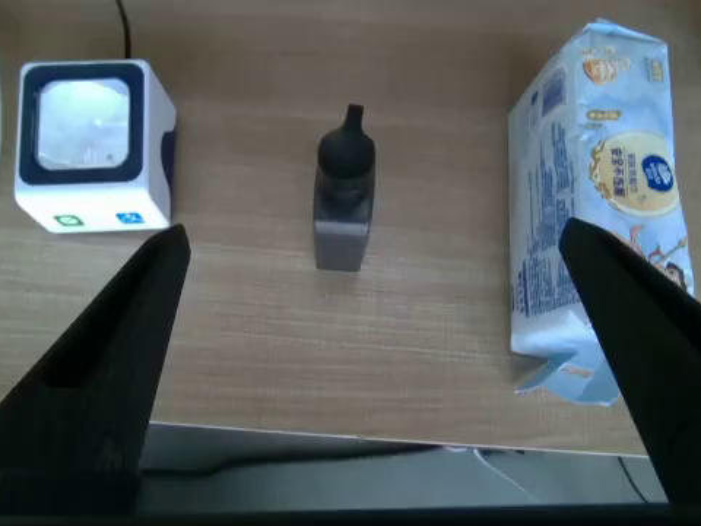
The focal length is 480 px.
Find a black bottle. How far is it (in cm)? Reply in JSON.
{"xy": [345, 177], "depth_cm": 25.2}
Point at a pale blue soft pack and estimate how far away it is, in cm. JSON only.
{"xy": [592, 126], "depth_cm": 29.8}
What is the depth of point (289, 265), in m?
0.38
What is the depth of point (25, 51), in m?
0.42
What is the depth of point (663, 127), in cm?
30.3
